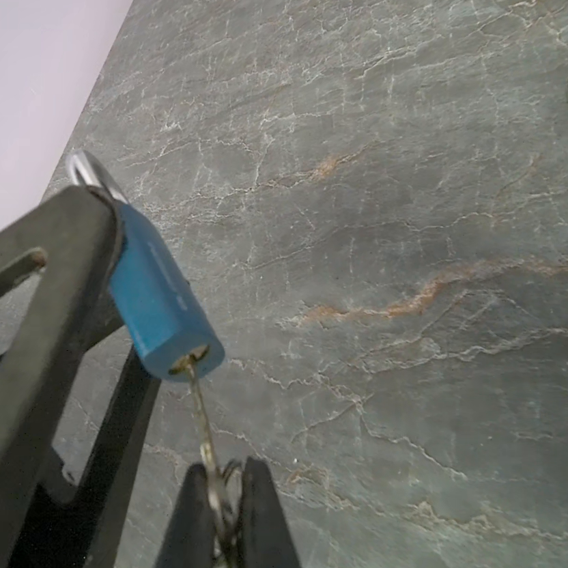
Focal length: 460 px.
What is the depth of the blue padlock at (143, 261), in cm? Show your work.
Physical span: about 1.4 cm
Edges: (110, 280), (167, 248)
Span in pixels = sqrt((167 - 110)^2 + (280 - 248)^2) = 65 px
Depth = focal length * physical span / span in pixels = 460 * 1.4 / 65 = 9.9 cm
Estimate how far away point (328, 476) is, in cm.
24.5
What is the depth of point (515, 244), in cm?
23.4
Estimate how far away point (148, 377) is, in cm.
12.3
